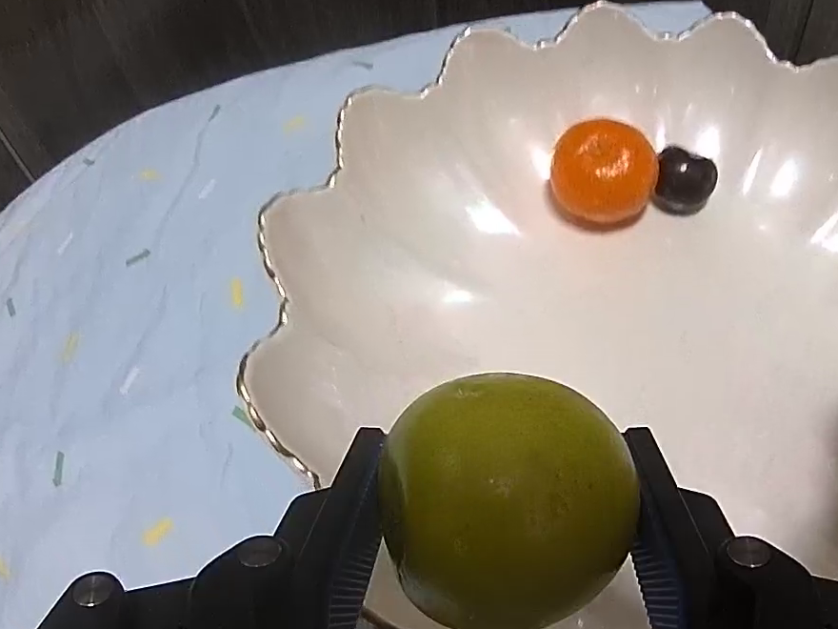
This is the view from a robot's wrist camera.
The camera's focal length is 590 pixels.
The tangerine near [602, 158] less wide than 3.6 inches?
Yes
Which is nearer to us in this shot, the green fruit near [507, 480] or the tangerine near [602, 158]?
green fruit
How far from the dark cherry near [687, 179] is the tangerine near [602, 158]? [inches]
1.7
